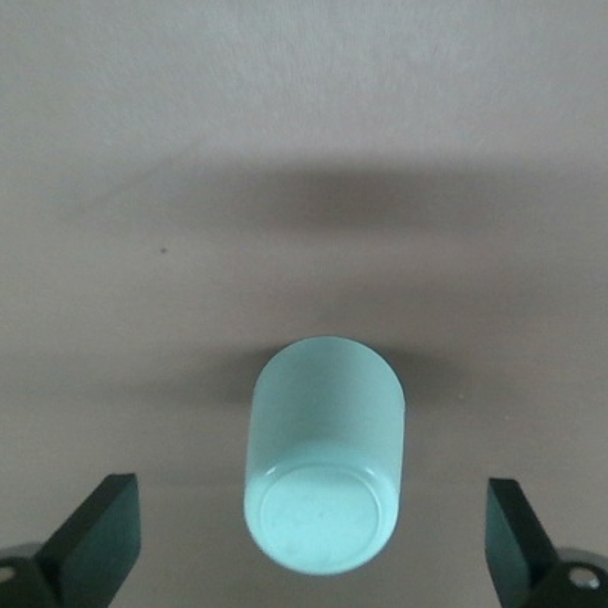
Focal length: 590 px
1. How wide is the light blue cup from the gripper's point of view?
6.0 centimeters
2. Camera distance of the light blue cup?
23.7 centimeters
3. how long the light blue cup in real life
10.2 centimeters
